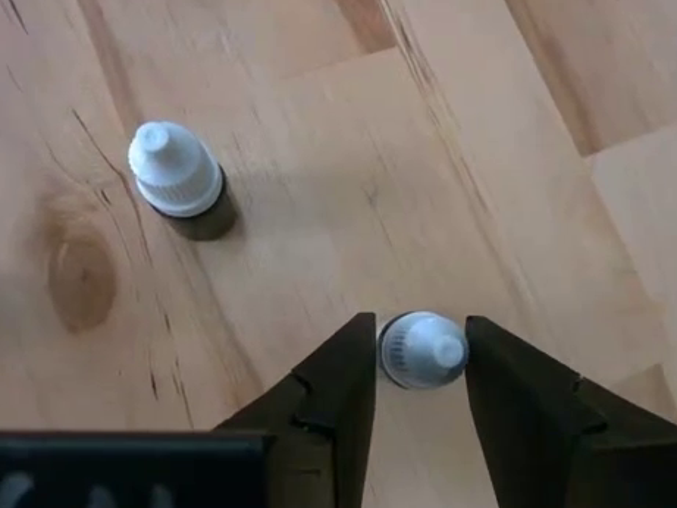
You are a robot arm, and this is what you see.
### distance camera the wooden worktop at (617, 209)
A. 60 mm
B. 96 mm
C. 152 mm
C. 152 mm

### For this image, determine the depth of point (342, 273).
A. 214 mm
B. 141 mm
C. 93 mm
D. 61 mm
B. 141 mm

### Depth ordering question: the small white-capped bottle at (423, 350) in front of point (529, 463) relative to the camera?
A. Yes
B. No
B. No

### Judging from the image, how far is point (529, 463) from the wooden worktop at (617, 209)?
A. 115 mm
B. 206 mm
A. 115 mm

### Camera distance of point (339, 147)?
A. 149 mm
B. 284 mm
A. 149 mm

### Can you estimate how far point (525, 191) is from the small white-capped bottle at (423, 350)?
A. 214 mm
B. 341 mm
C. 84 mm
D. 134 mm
C. 84 mm

